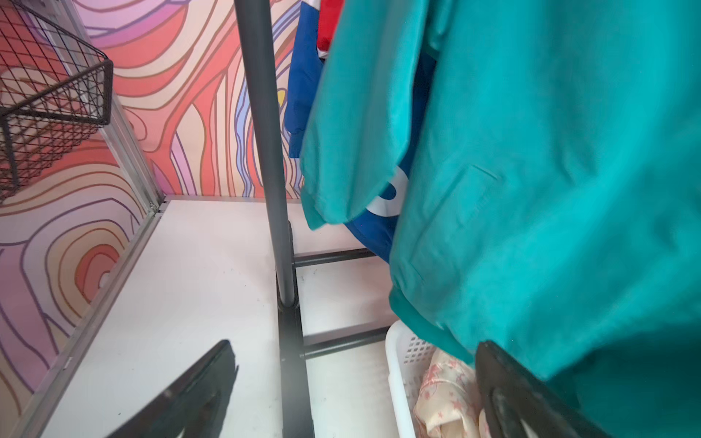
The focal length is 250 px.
If the photo were rotated 360 degrees, which side would the teal jacket seen at (546, 256) end up on, right or left?
Answer: right
Which way should the camera pan to bring the teal jacket seen at (546, 256) to the middle of the frame: right or left?
Answer: right
